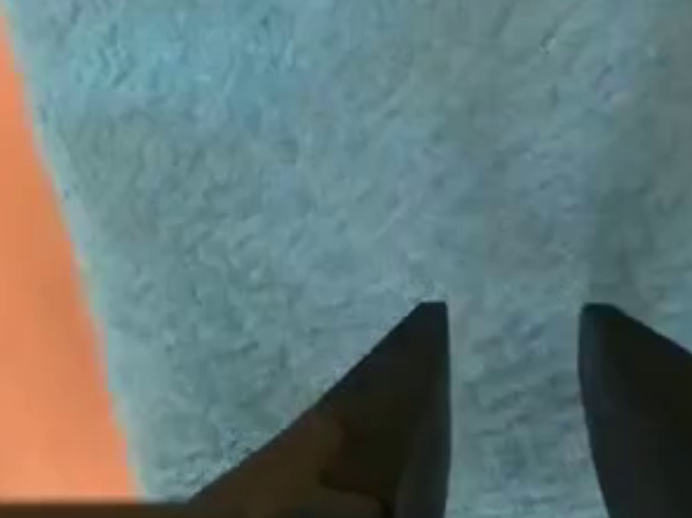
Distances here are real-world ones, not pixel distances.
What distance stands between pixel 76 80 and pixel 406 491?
99 millimetres

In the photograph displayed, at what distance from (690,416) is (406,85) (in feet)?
0.213

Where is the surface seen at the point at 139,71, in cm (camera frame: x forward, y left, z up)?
(13.2, 3.4, 3.2)

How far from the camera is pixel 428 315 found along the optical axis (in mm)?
100

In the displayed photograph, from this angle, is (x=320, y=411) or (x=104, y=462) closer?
(x=320, y=411)

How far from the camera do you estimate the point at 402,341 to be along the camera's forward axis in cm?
9.0

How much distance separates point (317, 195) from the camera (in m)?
0.122

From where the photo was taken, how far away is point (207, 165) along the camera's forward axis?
129 mm

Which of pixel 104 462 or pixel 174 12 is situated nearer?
pixel 174 12

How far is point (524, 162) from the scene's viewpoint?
10.7 cm

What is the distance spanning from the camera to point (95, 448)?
0.152m

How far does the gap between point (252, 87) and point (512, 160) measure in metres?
0.044

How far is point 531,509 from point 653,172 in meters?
0.052

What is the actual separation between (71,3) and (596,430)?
11.1 cm

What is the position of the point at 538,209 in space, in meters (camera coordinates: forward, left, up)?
(0.107, -0.028, 0.007)

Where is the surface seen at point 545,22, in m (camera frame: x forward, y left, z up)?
(0.103, -0.028, 0.033)

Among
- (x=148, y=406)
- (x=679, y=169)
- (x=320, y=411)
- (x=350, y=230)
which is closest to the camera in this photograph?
(x=320, y=411)

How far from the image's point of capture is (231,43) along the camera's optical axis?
124 millimetres

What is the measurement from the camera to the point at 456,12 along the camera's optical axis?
0.355 feet

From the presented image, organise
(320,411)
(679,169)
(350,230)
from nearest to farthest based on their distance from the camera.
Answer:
(320,411), (679,169), (350,230)

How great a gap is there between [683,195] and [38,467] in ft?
0.431

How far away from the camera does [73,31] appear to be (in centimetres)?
13.6

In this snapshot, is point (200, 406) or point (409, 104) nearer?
point (409, 104)
